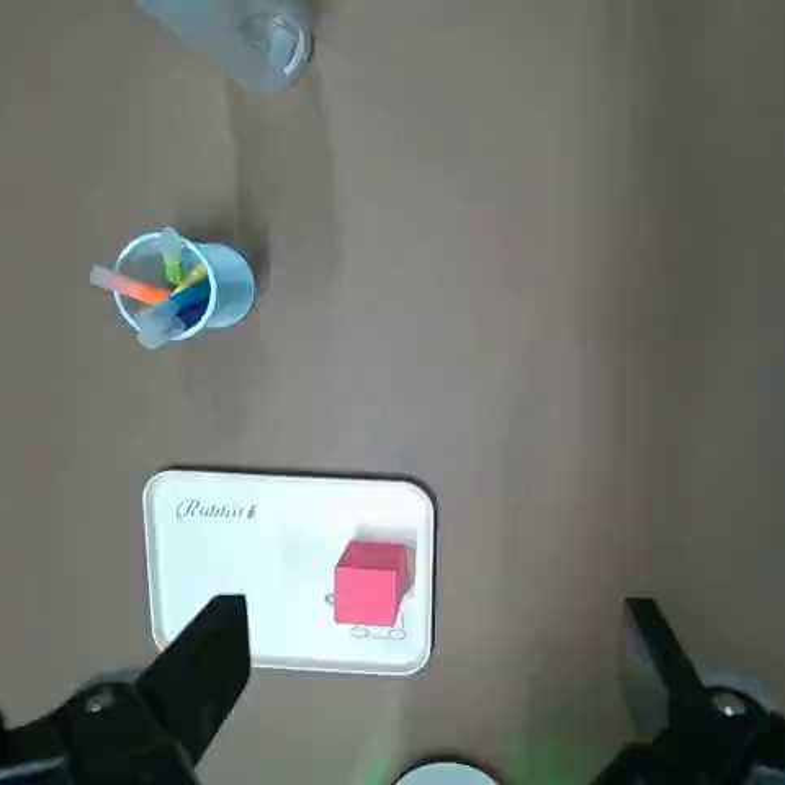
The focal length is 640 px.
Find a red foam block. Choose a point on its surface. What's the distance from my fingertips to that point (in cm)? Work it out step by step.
Where the fingertips would meet: at (438, 607), depth ≈ 15.6 cm
Red foam block: at (373, 579), depth ≈ 61.0 cm
Forward = object depth - fingertip depth = 61.0 - 15.6 = 45.4 cm
Right of the fingertips ≈ -8.6 cm
Down from the fingertips ≈ 12.1 cm
Straight-line distance = √(forward² + right² + down²) = √(45.4² + (-8.6)² + 12.1²) = 47.8 cm
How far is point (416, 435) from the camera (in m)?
0.65
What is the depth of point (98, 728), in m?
0.09
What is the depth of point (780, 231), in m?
0.59
